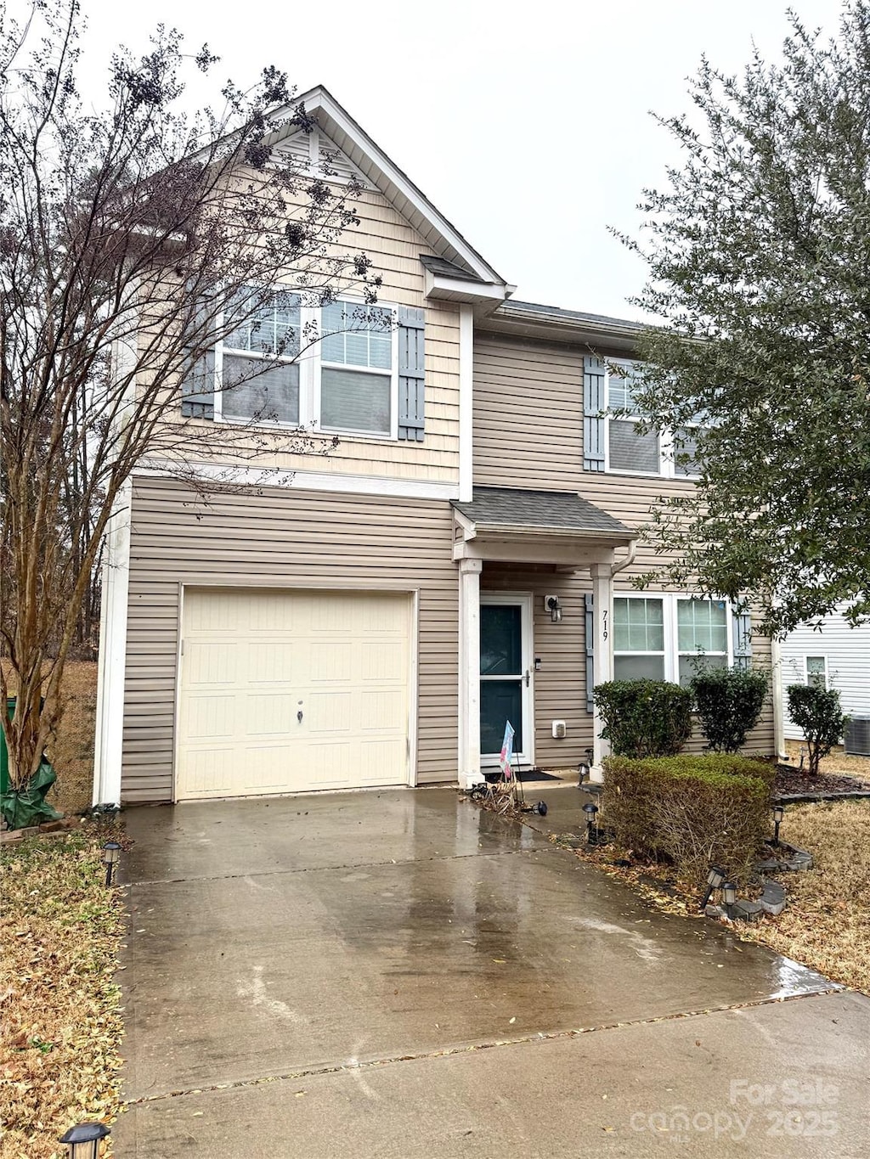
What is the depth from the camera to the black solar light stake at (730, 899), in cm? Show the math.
Edge pixels: (729, 881), (728, 918)
True span across the line of sight ≈ 22.9 cm
Span in pixels = √((729 − 728)² + (918 − 881)²) = 37 px
Focal length ≈ 790 px
Distance from the camera = focal length × true span ÷ span in pixels = 790 × 22.9 ÷ 37 = 488.9 cm
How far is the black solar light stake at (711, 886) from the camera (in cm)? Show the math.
Edge pixels: (714, 865), (702, 911)
True span across the line of sight ≈ 30.0 cm
Span in pixels = √((714 − 702)² + (911 − 865)²) = 48 px
Distance from the camera = focal length × true span ÷ span in pixels = 790 × 30.0 ÷ 48 = 493.8 cm
